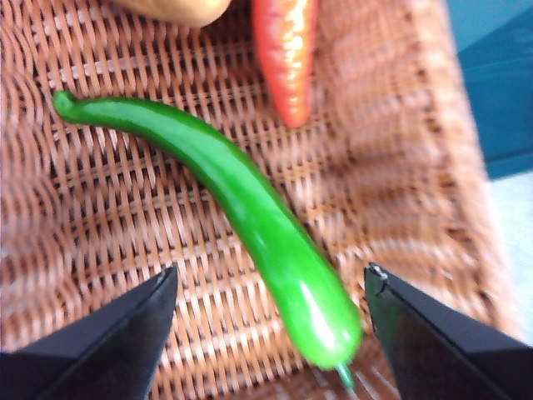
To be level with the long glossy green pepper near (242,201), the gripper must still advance 3.7 cm.
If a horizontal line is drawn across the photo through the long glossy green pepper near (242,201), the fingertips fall below it.
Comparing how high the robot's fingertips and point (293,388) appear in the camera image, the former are higher.
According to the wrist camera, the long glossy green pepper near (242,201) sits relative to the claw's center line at 1.8 cm up.
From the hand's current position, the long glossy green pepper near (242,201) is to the left.
